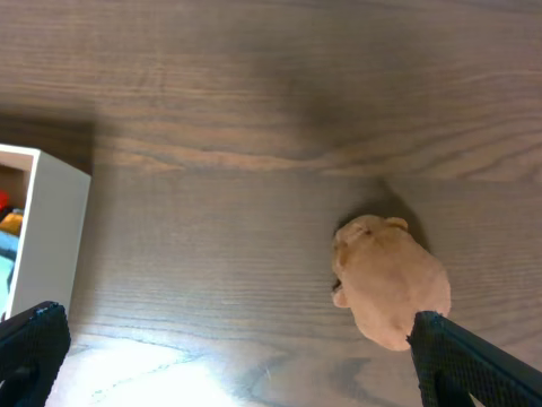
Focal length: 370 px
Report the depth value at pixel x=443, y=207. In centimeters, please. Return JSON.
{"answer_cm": 39.2}

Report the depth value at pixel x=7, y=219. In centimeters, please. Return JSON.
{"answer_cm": 30.6}

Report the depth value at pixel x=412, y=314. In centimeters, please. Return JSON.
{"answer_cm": 29.7}

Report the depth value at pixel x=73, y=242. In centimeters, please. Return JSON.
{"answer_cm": 33.8}

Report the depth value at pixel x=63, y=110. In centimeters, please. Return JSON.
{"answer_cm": 36.9}

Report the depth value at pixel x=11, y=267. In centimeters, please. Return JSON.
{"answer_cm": 27.1}

